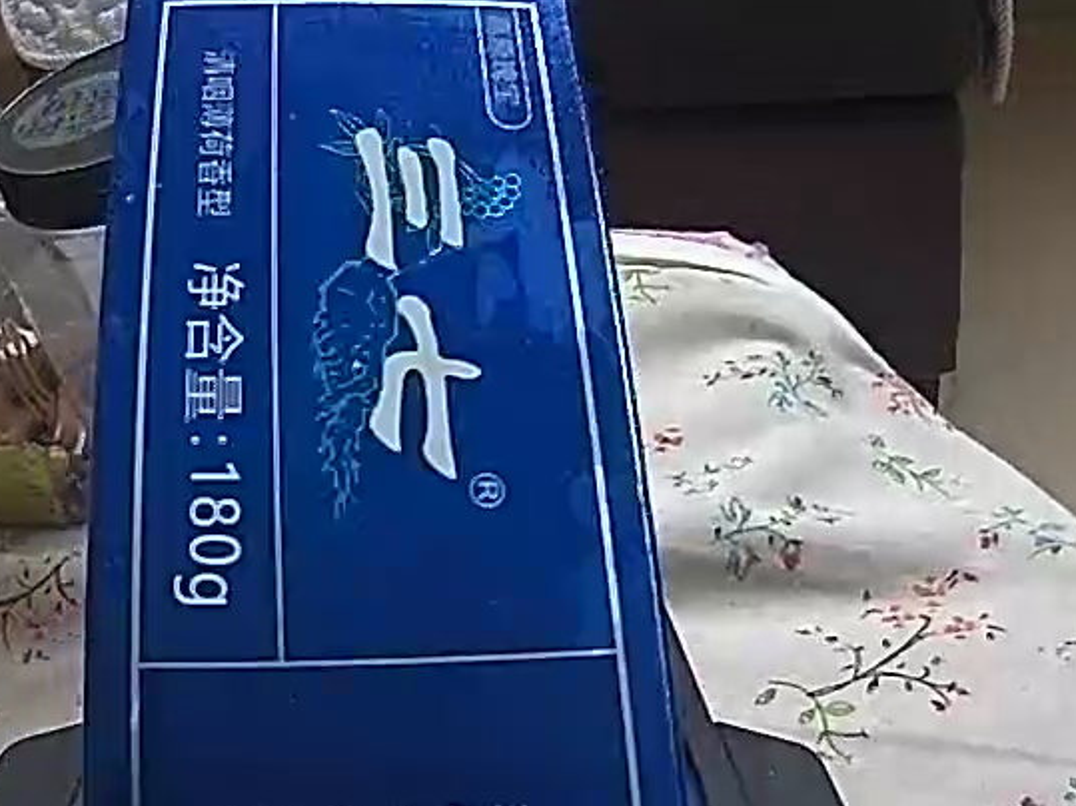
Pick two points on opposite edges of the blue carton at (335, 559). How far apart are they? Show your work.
Actual span ≈ 4.4 cm
Edges: (91, 581), (650, 532)
Span in the image = √((650 − 91)² + (581 − 532)²) = 561 px
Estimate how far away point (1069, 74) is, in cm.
104.6
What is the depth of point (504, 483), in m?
0.097
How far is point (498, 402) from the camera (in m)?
0.100
